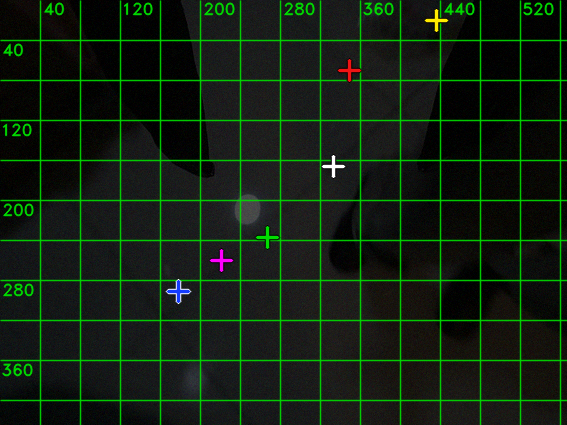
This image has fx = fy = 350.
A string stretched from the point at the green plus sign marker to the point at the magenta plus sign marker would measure 8.8 cm.
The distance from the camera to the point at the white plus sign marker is 62.9 cm.
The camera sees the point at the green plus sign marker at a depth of 61.4 cm.
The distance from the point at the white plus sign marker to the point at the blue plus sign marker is 34.8 cm.
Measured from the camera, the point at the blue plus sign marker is 60.2 cm away.
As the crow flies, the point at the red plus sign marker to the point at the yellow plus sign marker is 18.0 cm.
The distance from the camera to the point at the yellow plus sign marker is 63.4 cm.
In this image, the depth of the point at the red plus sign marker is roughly 64.4 cm.
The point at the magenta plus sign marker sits 60.9 cm from the camera.
